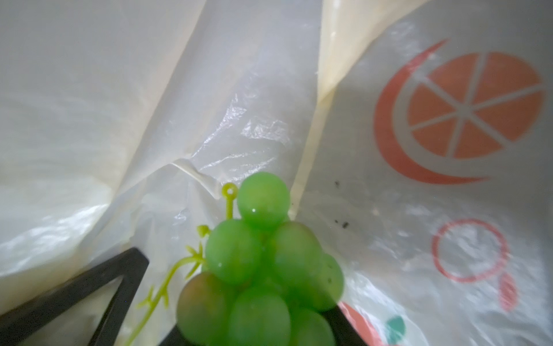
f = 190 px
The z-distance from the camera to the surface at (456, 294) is 0.094 m.
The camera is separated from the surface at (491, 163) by 0.087 m.
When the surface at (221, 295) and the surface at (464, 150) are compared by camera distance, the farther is the surface at (464, 150).
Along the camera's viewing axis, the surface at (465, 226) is 0.093 m out.
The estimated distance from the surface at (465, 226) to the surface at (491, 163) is 0.029 m.
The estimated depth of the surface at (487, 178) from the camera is 0.089 m.
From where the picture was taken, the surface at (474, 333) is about 0.091 m away.
